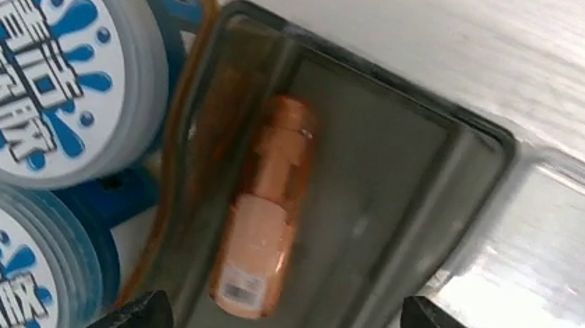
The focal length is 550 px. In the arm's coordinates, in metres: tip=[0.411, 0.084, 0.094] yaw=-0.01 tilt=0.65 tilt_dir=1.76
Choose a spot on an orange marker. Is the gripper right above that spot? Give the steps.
Orange marker: pixel (262, 231)
Spot straight below the gripper: (316, 245)
Gap right in the image ≈ -0.017 m
Gap up in the image ≈ 0.009 m
Image right, in the arm's axes = (cos(yaw), sin(yaw)) = (cos(-0.01), sin(-0.01)) = (1.000, -0.010)
Image up, in the arm's axes = (-sin(yaw), cos(yaw)) = (0.010, 1.000)
Move = gap right × image right + gap up × image up = -0.017 × (1.000, -0.010) + 0.009 × (0.010, 1.000) = (-0.017, 0.009) m
Target = tip + move = (0.411, 0.084) + (-0.017, 0.009) = (0.394, 0.093) m
Length of the move = √((-0.017)² + 0.009²) = 0.019 m
Lined up (within 0.02 m)? 0.019 < 0.02, so yes
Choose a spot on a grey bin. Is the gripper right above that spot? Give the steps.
Grey bin: pixel (392, 207)
Spot straight below the gripper: (316, 245)
Gap right in the image ≈ 0.029 m
Gap up in the image ≈ 0.016 m
Image right, in the arm's axes = (cos(yaw), sin(yaw)) = (cos(-0.01), sin(-0.01)) = (1.000, -0.010)
Image up, in the arm's axes = (-sin(yaw), cos(yaw)) = (0.010, 1.000)
Move = gap right × image right + gap up × image up = 0.029 × (1.000, -0.010) + 0.016 × (0.010, 1.000) = (0.029, 0.016) m
Target = tip + move = (0.411, 0.084) + (0.029, 0.016) = (0.440, 0.100) m
Length of the move = √(0.029² + 0.016²) = 0.033 m
Lined up (within 0.02 m)? 0.033 ≥ 0.02, so no
